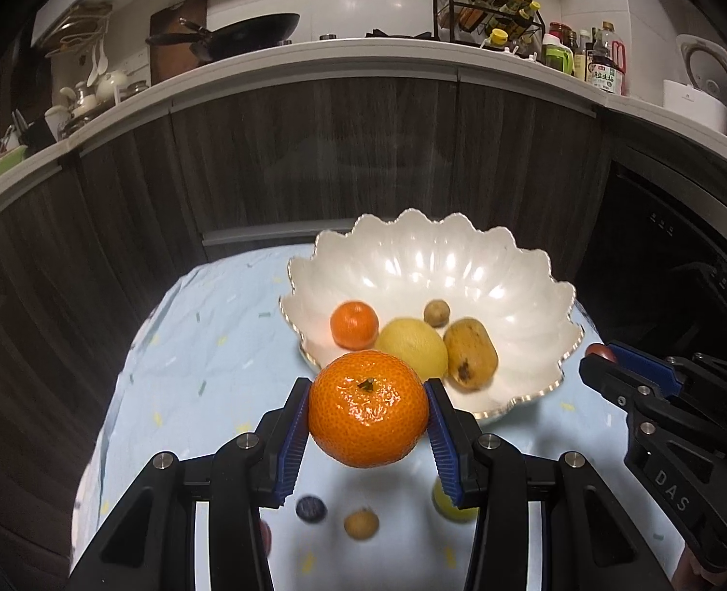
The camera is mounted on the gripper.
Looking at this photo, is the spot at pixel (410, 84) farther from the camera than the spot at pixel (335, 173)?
No.

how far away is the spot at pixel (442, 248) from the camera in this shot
0.371 m.

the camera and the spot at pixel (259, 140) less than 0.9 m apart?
Yes.

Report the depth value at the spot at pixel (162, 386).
0.243 m.

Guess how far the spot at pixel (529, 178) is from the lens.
0.562 m.

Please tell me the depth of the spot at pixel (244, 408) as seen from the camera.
0.235 m.

